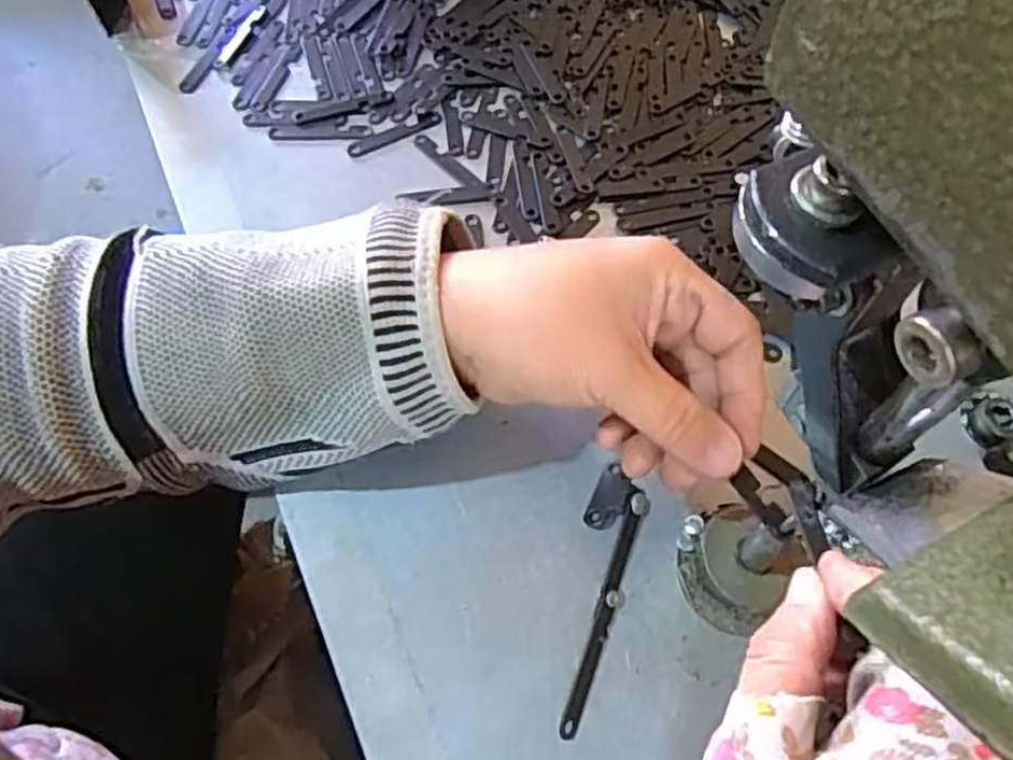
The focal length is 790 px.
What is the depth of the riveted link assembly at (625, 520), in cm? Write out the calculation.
Edge pixels: (628, 479), (558, 734)
Real size: about 9.9 cm
Size in pixels = sqrt((628 - 558)^2 + (734 - 479)^2) = 264 px
Depth = focal length * real size / size in pixels = 790 * 9.9 / 264 = 29.6 cm
